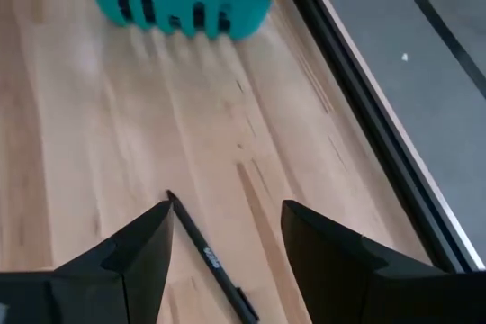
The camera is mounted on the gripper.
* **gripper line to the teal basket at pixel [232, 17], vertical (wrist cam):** 9.1 cm up
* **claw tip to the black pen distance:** 16.3 cm
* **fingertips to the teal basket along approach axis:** 24.0 cm
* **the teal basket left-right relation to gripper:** right
